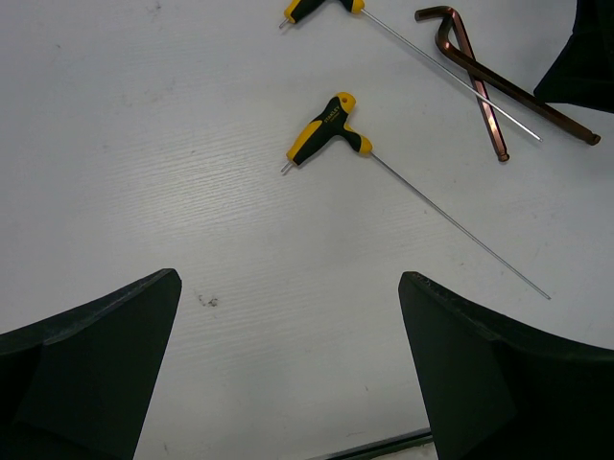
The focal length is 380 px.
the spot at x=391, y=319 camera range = 309 millimetres
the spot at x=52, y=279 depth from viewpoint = 304 millimetres
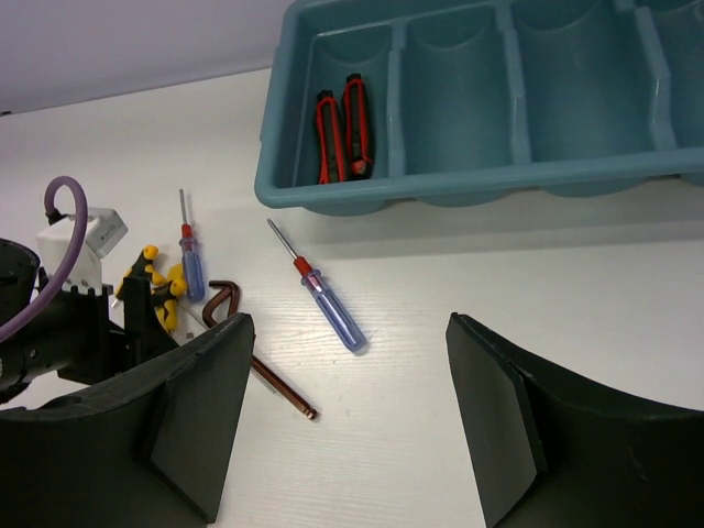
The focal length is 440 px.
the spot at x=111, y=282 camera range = 547 millimetres
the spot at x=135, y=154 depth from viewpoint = 636 millimetres
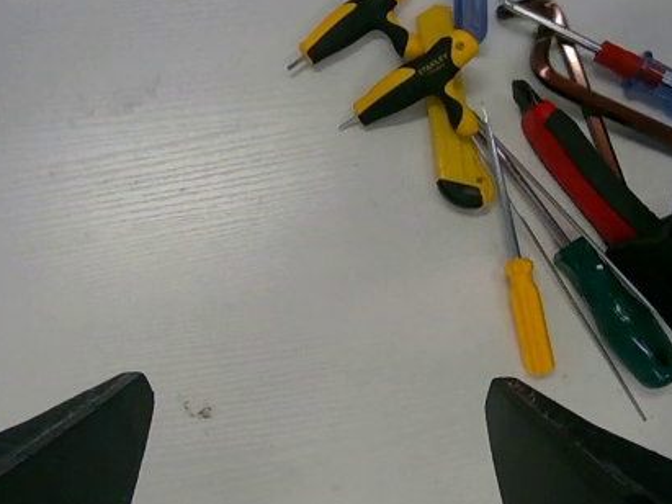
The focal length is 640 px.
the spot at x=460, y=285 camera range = 379 millimetres
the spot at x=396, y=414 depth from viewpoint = 363 millimetres
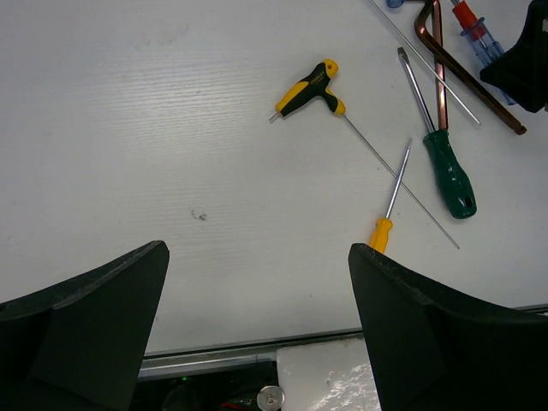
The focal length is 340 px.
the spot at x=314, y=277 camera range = 360 millimetres
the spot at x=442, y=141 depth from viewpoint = 349 millimetres
